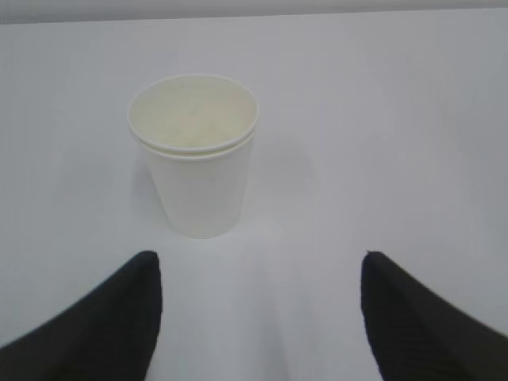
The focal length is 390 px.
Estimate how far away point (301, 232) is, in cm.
28.1
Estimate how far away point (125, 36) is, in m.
0.486
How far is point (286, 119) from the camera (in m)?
0.375
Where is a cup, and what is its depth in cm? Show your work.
Location: (193, 122)
Edge pixels: (173, 226), (200, 75)
Size in the image = sqrt((200 - 173)^2 + (226 - 75)^2) = 153 px
True size ≈ 10.7 cm
Distance = focal length * true size / size in the image = 390 * 10.7 / 153 = 27.3 cm
